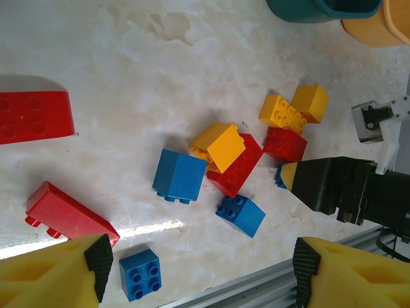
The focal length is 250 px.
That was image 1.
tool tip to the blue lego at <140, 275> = 15.4 centimeters.
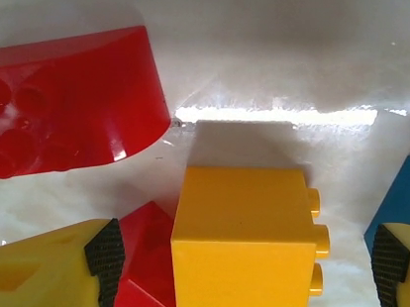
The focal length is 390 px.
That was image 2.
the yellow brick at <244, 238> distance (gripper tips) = 0.8 centimeters.
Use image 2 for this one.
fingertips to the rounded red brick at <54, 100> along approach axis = 1.5 centimeters.
